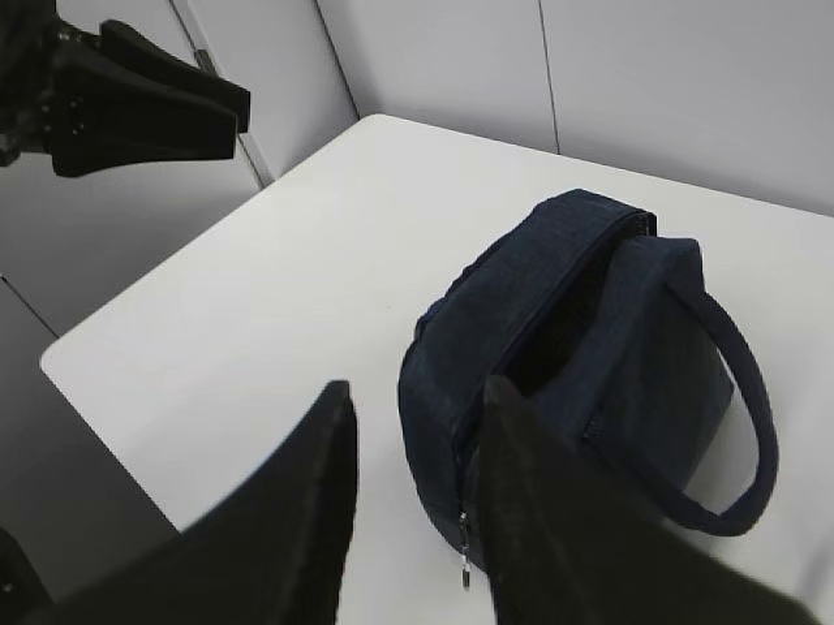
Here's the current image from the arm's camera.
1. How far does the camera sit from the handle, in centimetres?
Around 32.1 cm.
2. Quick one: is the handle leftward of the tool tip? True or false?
False
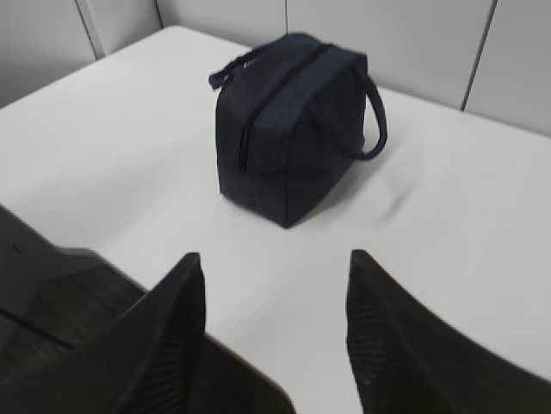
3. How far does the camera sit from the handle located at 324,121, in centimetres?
Around 47.6 cm.
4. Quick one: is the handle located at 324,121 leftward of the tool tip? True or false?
False
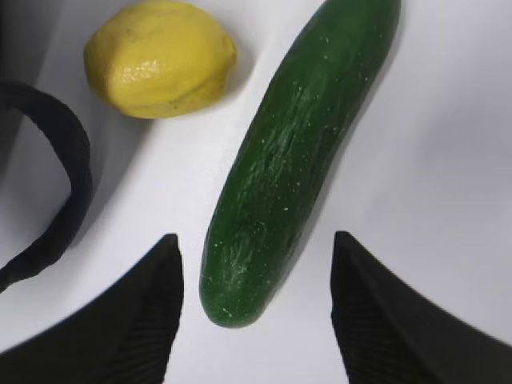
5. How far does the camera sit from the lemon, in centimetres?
Around 17.5 cm.
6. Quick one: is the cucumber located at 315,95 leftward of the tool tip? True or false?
False
